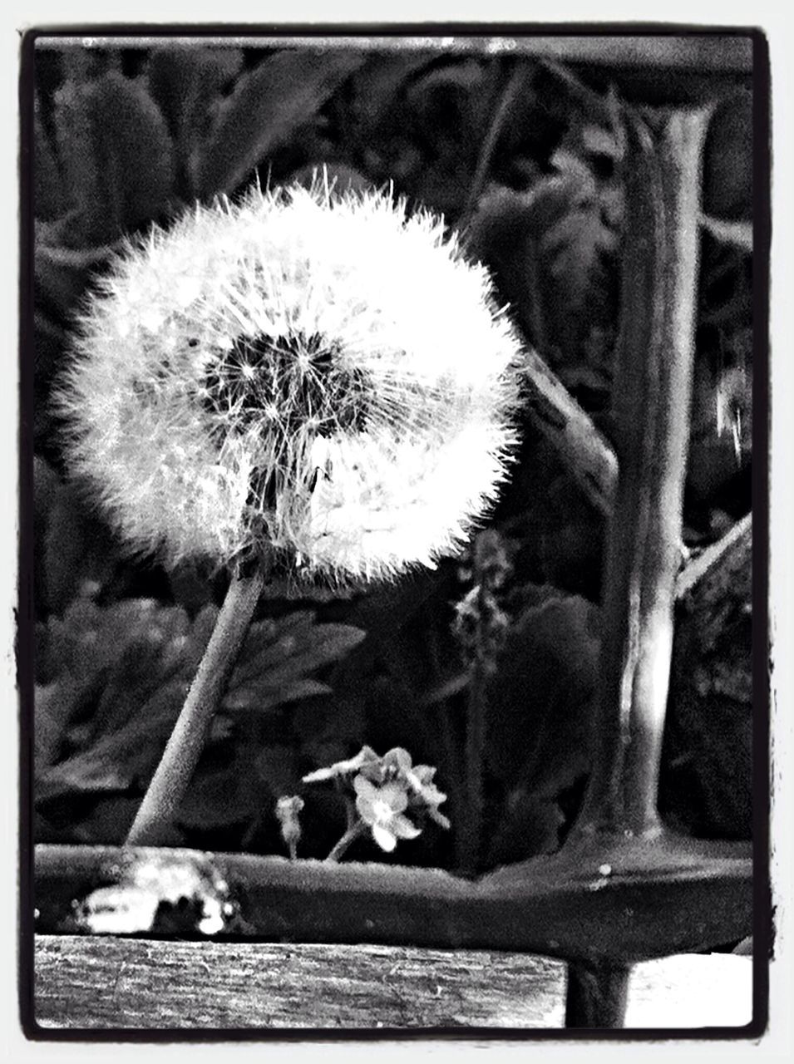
Prompt: The white dandelion puff at column 293, row 386 width in inches?
Response: 2.0

Prompt: Measure the straight-line distance from the dandelion stem at column 197, row 711 to the white dandelion puff at column 293, row 386. [inches]
Response: 1.5

